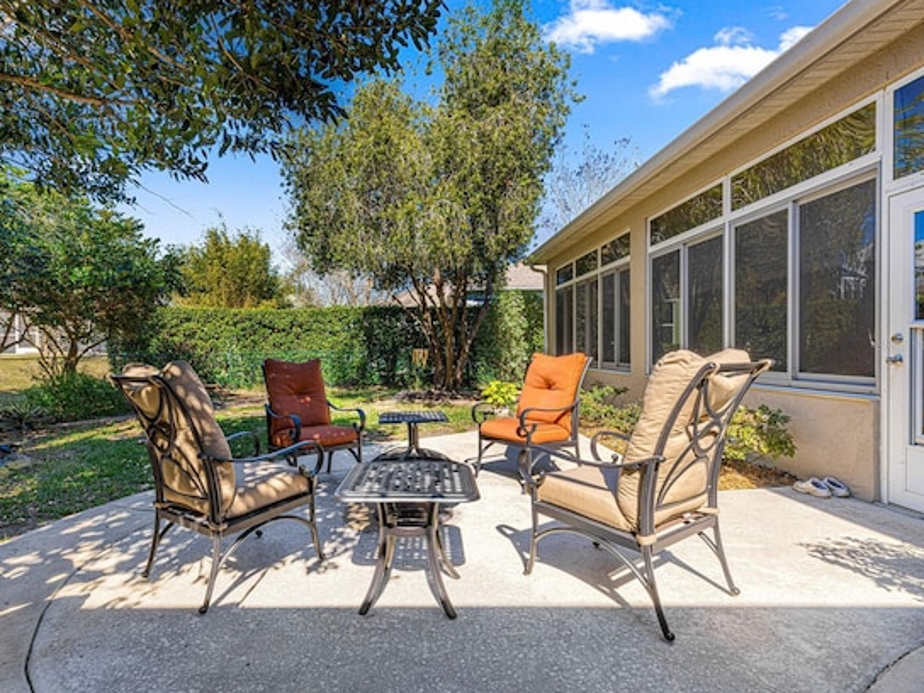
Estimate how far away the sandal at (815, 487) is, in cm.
393.9
